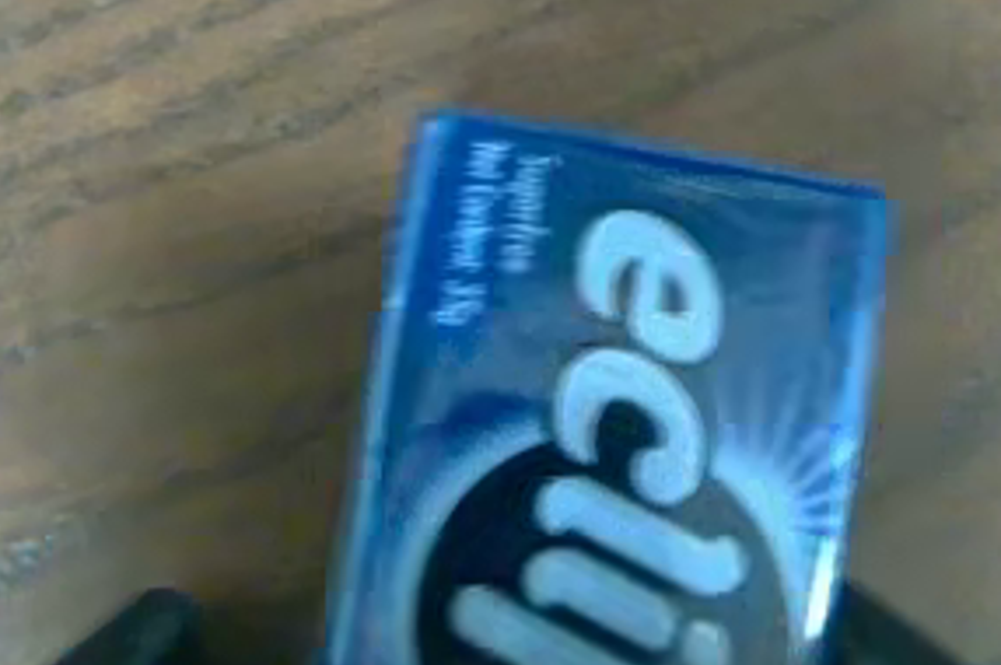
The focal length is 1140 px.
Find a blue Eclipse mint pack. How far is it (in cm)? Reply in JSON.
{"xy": [589, 537], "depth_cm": 7.8}
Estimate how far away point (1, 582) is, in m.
0.10
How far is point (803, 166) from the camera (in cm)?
10.8
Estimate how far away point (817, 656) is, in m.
0.08
